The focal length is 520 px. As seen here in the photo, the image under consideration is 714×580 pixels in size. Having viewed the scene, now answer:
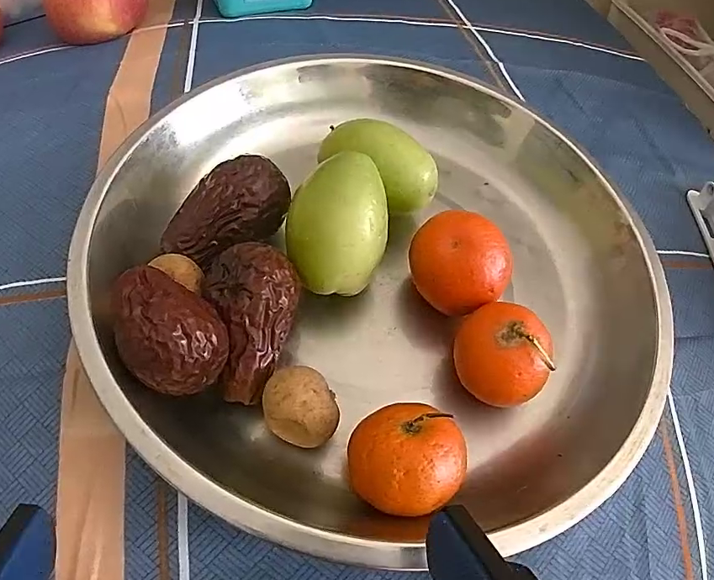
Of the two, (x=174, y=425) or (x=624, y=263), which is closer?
(x=174, y=425)

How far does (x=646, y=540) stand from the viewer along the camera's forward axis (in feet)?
0.52

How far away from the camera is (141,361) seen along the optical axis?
14.0cm

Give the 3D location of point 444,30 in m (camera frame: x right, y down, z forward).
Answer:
(0.073, -0.190, 0.343)

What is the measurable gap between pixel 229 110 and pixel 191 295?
11.7 centimetres

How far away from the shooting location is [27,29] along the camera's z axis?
0.33 m

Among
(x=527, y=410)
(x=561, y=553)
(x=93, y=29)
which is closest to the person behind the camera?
(x=561, y=553)

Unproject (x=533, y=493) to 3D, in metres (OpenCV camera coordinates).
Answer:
(0.058, 0.060, 0.146)

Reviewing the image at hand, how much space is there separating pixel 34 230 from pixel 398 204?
0.16 m

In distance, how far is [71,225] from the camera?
0.21m

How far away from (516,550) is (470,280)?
9.1 centimetres

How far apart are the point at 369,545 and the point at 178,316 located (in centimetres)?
8.4

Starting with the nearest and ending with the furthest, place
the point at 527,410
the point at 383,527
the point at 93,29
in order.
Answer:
the point at 383,527 < the point at 527,410 < the point at 93,29

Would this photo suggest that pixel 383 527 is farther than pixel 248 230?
No

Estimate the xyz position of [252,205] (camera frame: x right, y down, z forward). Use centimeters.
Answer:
(-3.8, -3.2, 18.9)

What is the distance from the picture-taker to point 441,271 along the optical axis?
0.596 ft

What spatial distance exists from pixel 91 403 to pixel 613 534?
0.20 meters

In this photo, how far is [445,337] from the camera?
19.6cm

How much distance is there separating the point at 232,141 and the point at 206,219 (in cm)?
6.4

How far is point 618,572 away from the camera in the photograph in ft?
0.49

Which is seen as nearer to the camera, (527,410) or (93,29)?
(527,410)

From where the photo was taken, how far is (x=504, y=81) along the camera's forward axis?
1.017 feet

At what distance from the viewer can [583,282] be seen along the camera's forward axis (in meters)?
0.21
